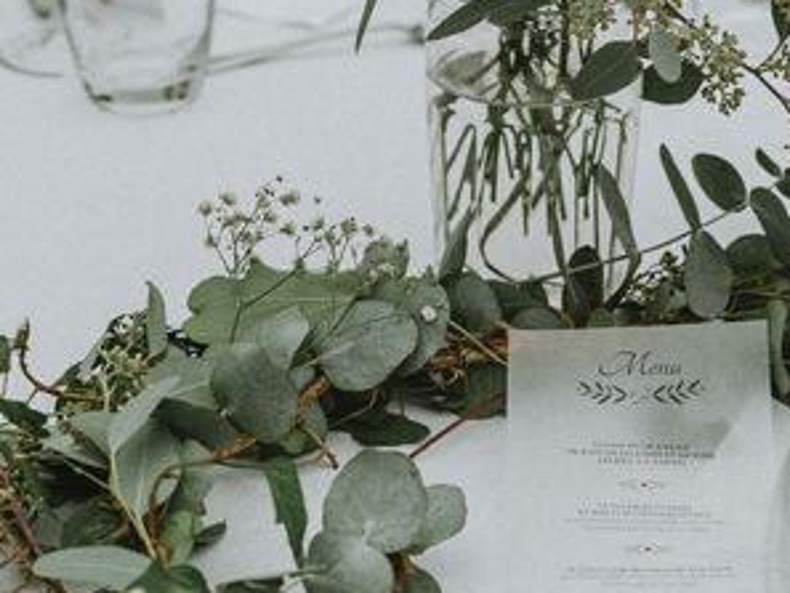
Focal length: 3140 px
The camera's distance to the menu card @ [642, 519] comes out to 1.3 m.
Pixel [360, 546] is at a depth of 1.2 m.
From the lens, the clear glass vase @ [522, 142] is about 1.3 m away.
